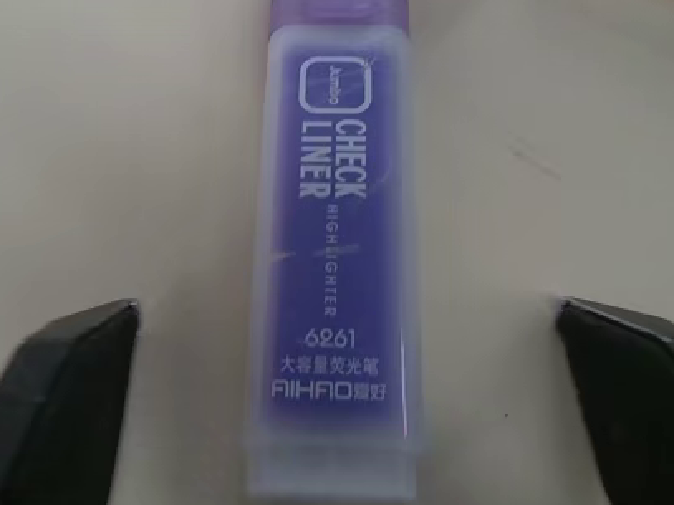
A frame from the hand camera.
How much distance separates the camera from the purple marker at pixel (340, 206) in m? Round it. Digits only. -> 0.10
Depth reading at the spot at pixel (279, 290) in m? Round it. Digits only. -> 0.09
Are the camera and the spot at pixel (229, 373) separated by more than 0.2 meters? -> no
